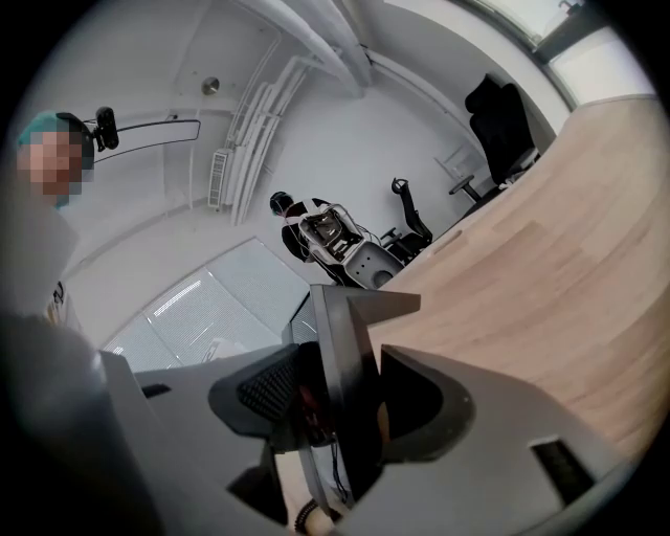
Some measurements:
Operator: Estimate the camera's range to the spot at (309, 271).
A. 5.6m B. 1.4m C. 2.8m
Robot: C
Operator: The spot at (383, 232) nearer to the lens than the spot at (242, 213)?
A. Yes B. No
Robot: A
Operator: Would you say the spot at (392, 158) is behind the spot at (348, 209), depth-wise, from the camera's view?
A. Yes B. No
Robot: B
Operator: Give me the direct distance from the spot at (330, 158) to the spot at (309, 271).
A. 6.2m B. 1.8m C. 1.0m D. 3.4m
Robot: B
